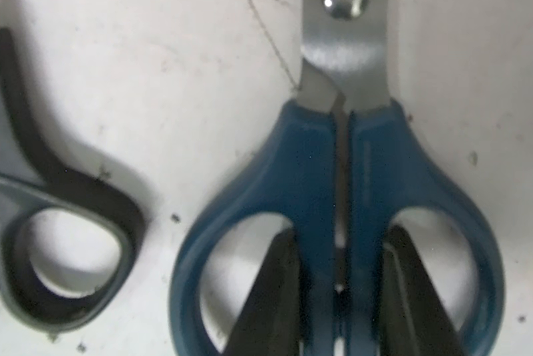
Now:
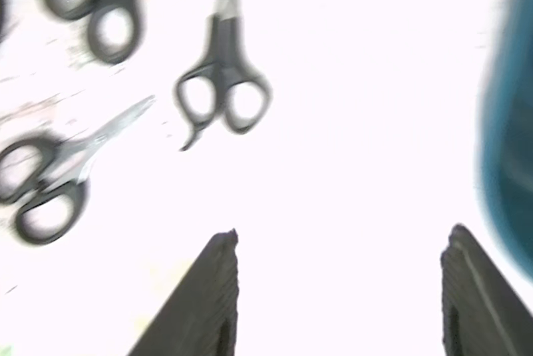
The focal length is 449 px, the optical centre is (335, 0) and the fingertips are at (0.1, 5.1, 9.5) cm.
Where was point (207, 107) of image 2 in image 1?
out of view
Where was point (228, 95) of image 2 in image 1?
[14, 242]
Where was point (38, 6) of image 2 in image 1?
out of view
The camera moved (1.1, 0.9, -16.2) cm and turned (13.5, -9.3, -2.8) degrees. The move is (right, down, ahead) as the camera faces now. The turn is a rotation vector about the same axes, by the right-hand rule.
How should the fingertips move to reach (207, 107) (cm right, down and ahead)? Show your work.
Match in image 1: out of view, so can't triangulate
Depth by eye ~ 25.4 cm
Right of the camera ~ -7.2 cm
Down from the camera ~ 5.6 cm
Offset = (right, down, depth) - fingertips = (-7.2, 5.6, 25.4) - (0.1, 5.1, 9.5) = (-7.3, 0.5, 15.9) cm
Between the fingers? no
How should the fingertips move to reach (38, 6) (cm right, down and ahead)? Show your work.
Match in image 1: out of view, so can't triangulate
Depth by eye ~ 26.3 cm
Right of the camera = (x - centre x) * depth / focal length = (38 - 335) * 26.3 / 449 = -17.4 cm
Down from the camera = (y - centre y) * depth / focal length = (6 - 0) * 26.3 / 449 = 0.4 cm
Offset = (right, down, depth) - fingertips = (-17.4, 0.4, 26.3) - (0.1, 5.1, 9.5) = (-17.5, -4.7, 16.8) cm
Between the fingers? no
